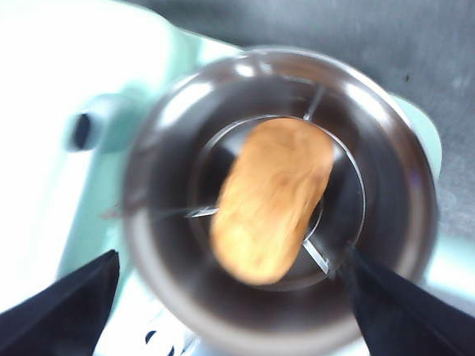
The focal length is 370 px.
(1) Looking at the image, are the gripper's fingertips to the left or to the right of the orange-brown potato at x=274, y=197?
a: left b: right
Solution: a
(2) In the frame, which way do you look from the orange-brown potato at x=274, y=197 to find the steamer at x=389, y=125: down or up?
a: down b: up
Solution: b
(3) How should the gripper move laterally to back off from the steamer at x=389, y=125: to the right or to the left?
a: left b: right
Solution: a
